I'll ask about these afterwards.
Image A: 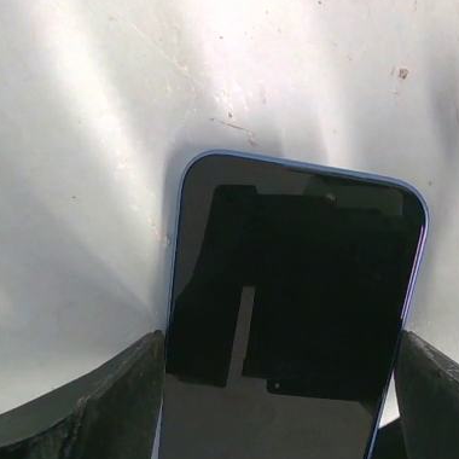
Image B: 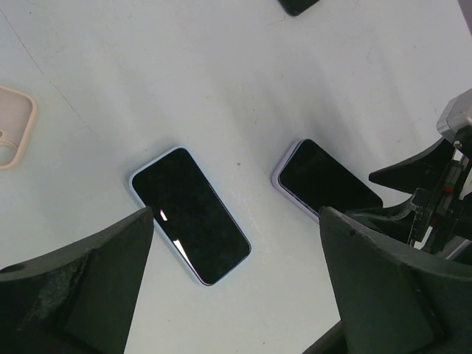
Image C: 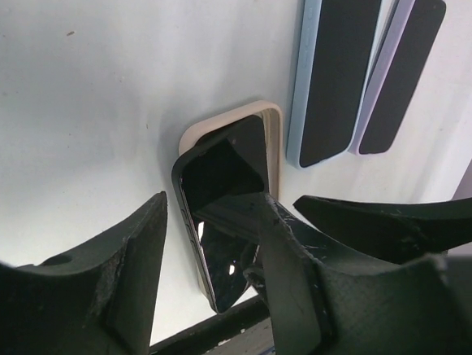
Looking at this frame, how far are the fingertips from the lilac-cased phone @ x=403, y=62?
24.3 cm.
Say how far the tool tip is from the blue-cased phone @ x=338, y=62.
14.9 cm.
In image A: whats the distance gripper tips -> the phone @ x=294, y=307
1.2 cm.
